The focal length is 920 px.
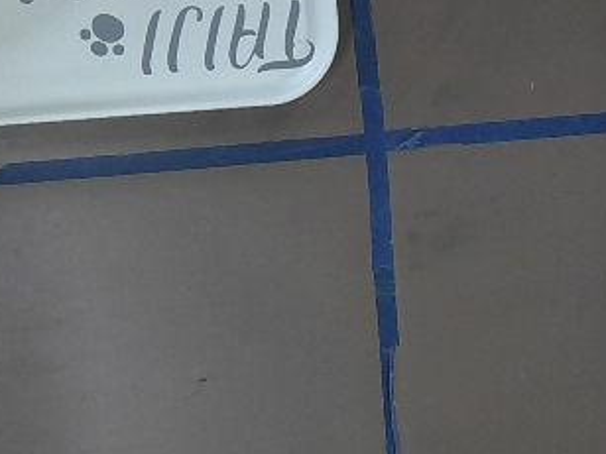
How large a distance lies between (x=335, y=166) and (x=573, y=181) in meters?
0.116

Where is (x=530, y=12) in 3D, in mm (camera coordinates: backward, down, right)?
(-425, -102, 108)

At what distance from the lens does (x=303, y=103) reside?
1.428 ft

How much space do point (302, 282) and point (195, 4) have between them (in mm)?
141

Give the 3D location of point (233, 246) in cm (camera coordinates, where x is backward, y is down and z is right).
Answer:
(-44.7, 0.9, -3.3)

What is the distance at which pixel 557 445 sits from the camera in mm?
458

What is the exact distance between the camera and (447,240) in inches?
17.46

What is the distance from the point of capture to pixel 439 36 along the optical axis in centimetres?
42.8

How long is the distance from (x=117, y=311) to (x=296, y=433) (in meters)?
0.107

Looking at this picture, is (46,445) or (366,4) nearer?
(366,4)

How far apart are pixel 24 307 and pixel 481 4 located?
0.860ft

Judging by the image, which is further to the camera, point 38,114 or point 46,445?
point 46,445

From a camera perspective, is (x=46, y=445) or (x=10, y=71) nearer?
(x=10, y=71)

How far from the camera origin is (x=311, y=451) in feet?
1.517

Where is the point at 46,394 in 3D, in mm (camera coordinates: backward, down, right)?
(-461, 81, -124)

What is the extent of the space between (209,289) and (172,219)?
3.9cm

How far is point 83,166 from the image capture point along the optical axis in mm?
444

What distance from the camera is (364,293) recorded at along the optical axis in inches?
17.68

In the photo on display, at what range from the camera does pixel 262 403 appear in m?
0.459

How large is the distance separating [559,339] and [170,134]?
0.706ft

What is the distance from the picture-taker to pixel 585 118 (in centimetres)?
43.2
